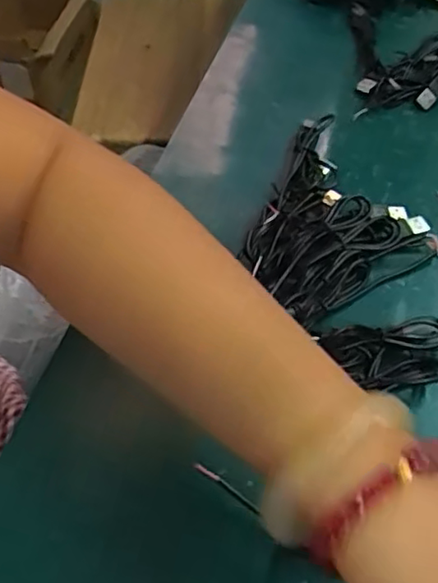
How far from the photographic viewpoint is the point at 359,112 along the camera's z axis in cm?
46.3

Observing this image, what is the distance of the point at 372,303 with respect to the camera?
1.221 feet

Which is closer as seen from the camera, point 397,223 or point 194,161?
point 397,223

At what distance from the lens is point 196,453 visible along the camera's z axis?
305 millimetres

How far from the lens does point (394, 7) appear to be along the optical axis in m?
0.543

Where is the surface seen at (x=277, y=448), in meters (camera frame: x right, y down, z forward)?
(0.018, 0.048, 0.199)

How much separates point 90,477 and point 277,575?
0.315 ft

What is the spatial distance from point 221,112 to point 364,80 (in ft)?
0.392

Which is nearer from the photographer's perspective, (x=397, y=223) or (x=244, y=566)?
(x=244, y=566)

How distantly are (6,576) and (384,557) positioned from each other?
0.610 feet

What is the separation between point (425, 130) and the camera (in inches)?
18.20

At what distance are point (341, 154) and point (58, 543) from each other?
0.306 m

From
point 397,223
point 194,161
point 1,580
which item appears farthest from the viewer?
point 194,161

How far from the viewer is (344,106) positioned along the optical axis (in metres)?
0.469

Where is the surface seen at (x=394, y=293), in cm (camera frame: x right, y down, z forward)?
(10.6, 0.0, 37.7)

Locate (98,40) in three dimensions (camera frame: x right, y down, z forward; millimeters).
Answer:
(-192, -399, 943)

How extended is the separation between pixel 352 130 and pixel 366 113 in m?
0.022

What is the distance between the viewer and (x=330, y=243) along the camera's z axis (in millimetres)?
377

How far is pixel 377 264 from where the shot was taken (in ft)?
1.275

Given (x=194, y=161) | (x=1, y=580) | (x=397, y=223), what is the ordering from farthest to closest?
(x=194, y=161) → (x=397, y=223) → (x=1, y=580)

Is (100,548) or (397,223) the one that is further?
(397,223)

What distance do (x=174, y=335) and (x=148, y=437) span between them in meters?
0.083

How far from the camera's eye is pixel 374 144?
452 mm
